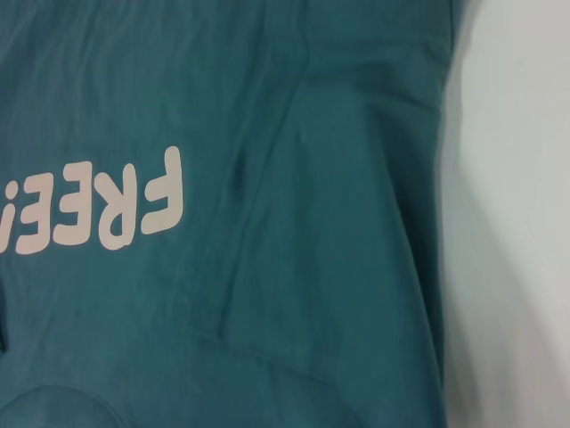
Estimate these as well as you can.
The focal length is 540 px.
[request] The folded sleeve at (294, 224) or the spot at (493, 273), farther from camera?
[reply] the folded sleeve at (294, 224)
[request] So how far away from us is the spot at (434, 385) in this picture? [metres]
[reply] around 0.203 metres
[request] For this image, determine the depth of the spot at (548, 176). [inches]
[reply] around 8.3 inches
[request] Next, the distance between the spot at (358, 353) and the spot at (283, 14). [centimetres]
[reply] around 18.0 centimetres
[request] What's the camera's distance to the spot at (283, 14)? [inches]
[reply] around 11.4 inches
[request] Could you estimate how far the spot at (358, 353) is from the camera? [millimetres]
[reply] around 222 millimetres
